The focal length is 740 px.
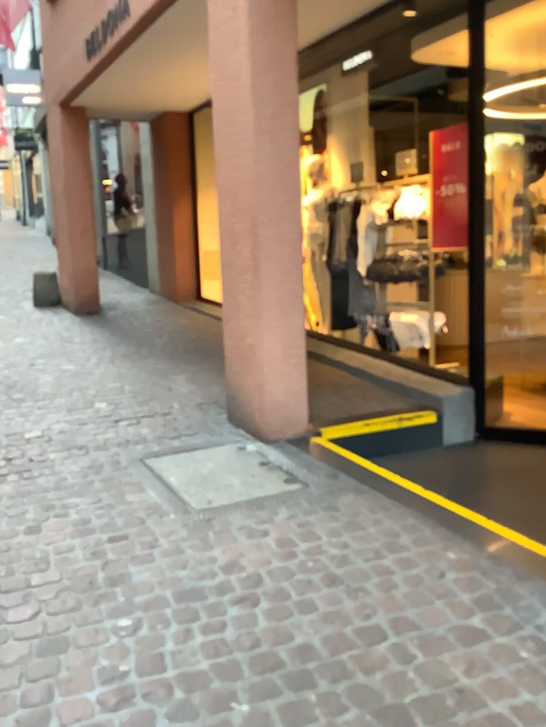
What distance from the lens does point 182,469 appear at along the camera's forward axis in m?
3.58

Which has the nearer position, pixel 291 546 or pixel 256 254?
pixel 291 546

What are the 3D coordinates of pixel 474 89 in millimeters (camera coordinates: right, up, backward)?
(1185, 1618, -4348)

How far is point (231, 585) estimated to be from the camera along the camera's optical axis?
97.5 inches

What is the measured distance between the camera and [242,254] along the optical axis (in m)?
3.82

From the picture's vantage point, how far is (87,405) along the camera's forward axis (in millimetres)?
4589

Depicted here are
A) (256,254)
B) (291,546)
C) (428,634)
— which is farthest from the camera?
(256,254)

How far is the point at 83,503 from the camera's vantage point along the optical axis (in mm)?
3162

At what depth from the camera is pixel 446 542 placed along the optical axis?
2.72 m

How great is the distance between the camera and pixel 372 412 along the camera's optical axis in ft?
15.0

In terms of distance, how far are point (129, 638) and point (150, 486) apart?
1.22m

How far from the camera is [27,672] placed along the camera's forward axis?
6.64 ft

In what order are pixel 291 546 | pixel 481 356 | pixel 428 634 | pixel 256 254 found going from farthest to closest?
pixel 481 356, pixel 256 254, pixel 291 546, pixel 428 634

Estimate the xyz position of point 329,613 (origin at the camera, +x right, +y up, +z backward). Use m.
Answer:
(0.17, -0.76, -2.29)

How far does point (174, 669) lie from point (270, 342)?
210 centimetres

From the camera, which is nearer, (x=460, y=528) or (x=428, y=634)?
(x=428, y=634)

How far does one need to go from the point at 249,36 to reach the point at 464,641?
2.96 m

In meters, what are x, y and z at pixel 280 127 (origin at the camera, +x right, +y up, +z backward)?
(0.04, 1.20, -3.74)

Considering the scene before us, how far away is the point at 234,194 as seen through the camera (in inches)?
150

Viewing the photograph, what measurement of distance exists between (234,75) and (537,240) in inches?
77.6

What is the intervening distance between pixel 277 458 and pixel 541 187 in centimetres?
219

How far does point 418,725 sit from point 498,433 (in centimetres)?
304

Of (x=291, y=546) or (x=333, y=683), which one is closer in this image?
(x=333, y=683)
